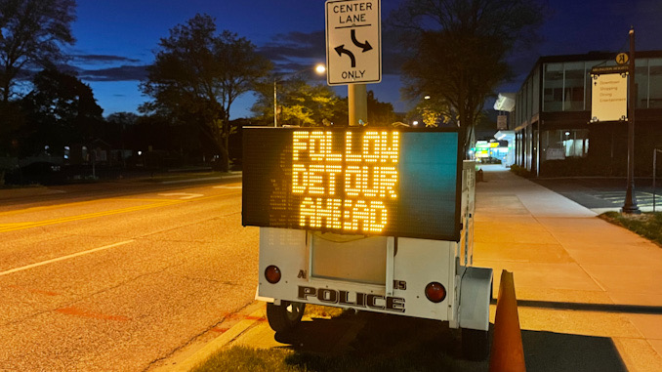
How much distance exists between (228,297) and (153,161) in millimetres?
48689

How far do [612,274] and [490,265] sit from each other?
174 centimetres

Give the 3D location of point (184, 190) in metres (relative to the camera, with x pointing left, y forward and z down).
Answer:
(6.85, 24.16, 0.23)

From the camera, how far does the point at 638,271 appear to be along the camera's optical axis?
7836mm

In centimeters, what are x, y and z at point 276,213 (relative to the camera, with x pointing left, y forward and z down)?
(45, 429, 23)

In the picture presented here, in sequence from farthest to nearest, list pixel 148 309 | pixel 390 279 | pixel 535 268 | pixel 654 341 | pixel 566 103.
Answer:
pixel 566 103, pixel 535 268, pixel 148 309, pixel 654 341, pixel 390 279

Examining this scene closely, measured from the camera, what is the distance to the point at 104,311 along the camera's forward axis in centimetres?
617

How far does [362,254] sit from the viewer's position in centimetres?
431

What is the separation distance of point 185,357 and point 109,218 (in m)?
10.2

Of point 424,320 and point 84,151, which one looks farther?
point 84,151

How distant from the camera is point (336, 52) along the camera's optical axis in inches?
235

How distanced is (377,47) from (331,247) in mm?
2554

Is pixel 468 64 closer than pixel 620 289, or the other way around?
pixel 620 289

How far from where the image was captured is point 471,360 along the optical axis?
4.44 meters

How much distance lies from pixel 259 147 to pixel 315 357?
1849 mm

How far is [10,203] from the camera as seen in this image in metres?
18.9

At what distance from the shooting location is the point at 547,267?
8.30 meters

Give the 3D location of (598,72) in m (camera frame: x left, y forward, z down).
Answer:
(-7.92, 15.38, -3.36)

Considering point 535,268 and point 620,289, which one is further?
point 535,268

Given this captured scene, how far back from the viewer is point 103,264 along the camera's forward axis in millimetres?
8570

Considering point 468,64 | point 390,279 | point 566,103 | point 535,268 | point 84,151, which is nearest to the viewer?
point 390,279

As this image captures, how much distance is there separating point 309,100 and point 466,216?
4735 centimetres

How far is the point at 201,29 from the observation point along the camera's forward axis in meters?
41.2
